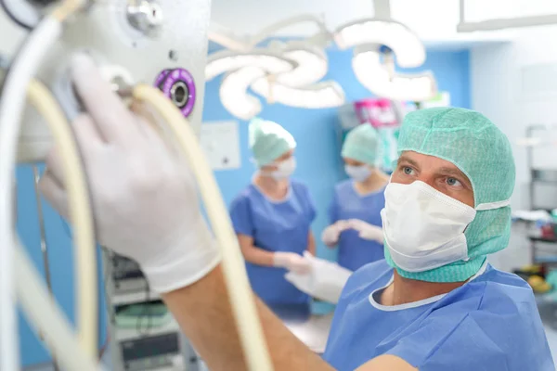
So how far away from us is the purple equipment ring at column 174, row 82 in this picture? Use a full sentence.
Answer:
The purple equipment ring at column 174, row 82 sits 81.4 cm from the camera.
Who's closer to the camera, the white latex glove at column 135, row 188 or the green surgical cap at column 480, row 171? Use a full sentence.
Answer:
Out of the white latex glove at column 135, row 188 and the green surgical cap at column 480, row 171, closest to the camera is the white latex glove.
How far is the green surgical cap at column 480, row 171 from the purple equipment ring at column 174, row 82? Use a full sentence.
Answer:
distance from the green surgical cap at column 480, row 171 to the purple equipment ring at column 174, row 82 is roughly 55.4 cm
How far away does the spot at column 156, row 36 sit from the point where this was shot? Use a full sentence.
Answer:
Relative to the camera, the spot at column 156, row 36 sits at a depth of 78.3 cm.
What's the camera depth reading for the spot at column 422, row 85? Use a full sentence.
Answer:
The estimated depth of the spot at column 422, row 85 from the camera is 155.5 cm.
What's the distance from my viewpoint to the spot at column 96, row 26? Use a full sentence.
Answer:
The camera is separated from the spot at column 96, row 26 by 74.2 cm.
